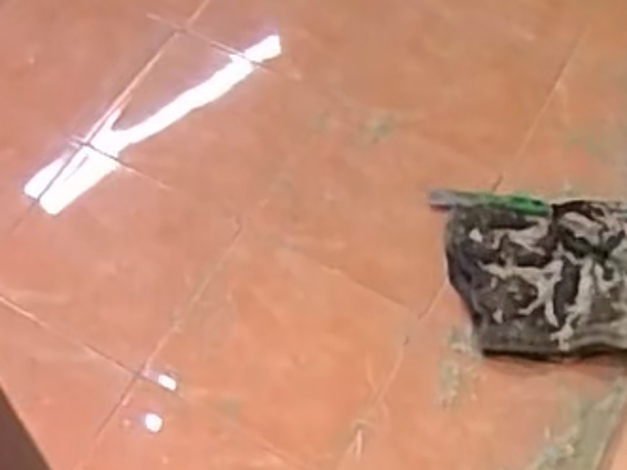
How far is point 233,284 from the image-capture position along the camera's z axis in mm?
1610

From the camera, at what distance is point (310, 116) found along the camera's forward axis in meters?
1.801

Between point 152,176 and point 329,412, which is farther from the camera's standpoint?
point 152,176

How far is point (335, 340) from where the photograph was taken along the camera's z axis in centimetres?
159.3

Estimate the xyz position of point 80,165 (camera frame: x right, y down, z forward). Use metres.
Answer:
(-0.355, -0.106, 1.634)

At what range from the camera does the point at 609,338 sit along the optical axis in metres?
1.615

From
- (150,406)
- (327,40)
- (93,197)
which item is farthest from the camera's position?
(327,40)

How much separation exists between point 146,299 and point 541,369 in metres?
0.570

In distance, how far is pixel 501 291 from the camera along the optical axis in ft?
5.370

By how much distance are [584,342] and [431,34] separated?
605 millimetres

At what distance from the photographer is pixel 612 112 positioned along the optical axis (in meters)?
1.861

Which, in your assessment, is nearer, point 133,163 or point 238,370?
point 238,370

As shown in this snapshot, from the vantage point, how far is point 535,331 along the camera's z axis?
1.616 m

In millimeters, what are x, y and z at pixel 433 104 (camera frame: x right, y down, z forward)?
(196, -215, 1822)

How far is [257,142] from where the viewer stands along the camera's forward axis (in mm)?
1778

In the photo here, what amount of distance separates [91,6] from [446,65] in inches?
25.30

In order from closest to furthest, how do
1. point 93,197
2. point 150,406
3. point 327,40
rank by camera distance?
point 150,406, point 93,197, point 327,40

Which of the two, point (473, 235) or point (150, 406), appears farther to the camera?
point (473, 235)

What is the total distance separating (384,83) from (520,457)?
65.1cm

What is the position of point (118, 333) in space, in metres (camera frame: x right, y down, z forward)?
(-0.282, 0.143, 1.560)

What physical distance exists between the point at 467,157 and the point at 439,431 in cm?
46.9

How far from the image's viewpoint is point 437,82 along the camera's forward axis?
72.53 inches

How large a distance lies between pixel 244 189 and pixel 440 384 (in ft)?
1.420
